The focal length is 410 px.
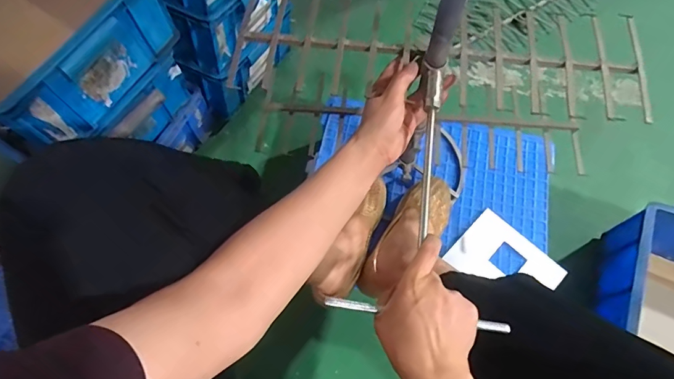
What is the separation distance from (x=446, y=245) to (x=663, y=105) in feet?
4.730

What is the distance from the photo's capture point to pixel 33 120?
58.5 cm

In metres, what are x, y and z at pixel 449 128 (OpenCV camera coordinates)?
(0.230, -0.126, 0.835)

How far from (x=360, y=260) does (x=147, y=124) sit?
0.506m

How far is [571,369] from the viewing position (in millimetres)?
391

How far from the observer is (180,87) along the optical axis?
83.9 cm

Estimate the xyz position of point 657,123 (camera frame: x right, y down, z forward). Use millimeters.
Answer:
(1272, -261, 1617)

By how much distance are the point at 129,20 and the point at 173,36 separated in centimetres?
10.9

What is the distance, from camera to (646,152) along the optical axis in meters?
1.636

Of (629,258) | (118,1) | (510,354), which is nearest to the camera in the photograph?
(510,354)

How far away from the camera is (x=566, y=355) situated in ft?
1.342

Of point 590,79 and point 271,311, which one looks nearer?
point 271,311

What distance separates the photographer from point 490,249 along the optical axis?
29.05 inches

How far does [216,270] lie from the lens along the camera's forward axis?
1.179 feet

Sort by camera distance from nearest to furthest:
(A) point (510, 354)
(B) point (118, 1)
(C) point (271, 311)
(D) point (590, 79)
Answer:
(C) point (271, 311) → (A) point (510, 354) → (B) point (118, 1) → (D) point (590, 79)

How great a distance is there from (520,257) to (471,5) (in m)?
0.797

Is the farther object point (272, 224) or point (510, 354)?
point (510, 354)

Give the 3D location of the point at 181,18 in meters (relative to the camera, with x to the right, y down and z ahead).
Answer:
(-0.293, -0.323, 0.769)

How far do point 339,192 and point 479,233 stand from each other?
0.411 m

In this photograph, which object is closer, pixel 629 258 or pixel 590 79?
pixel 629 258

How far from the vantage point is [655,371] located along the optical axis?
0.338 meters

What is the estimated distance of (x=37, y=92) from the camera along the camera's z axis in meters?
0.557

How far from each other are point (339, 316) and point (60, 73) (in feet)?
2.102
